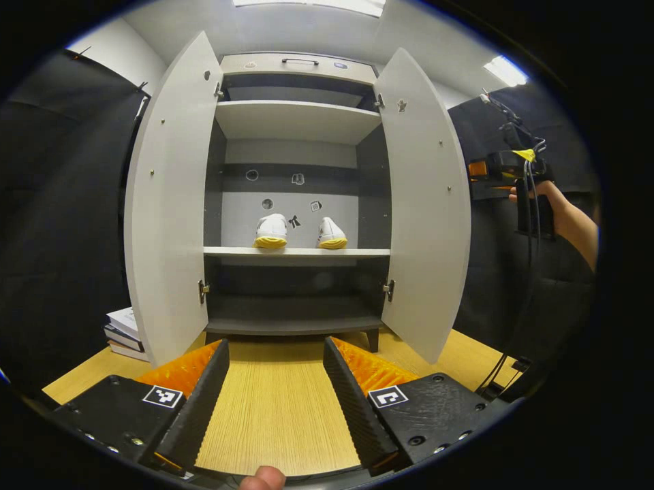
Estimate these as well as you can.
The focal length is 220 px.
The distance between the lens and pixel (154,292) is twenty-five centimetres.
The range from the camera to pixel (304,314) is fifty-eight centimetres.
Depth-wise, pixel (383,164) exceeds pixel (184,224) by twenty-two centimetres.
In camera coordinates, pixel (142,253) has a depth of twenty-two centimetres.
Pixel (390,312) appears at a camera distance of fifty-two centimetres.
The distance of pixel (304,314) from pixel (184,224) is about forty-one centimetres.
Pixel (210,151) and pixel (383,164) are forty-nine centimetres apart.
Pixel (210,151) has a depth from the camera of forty-eight centimetres.
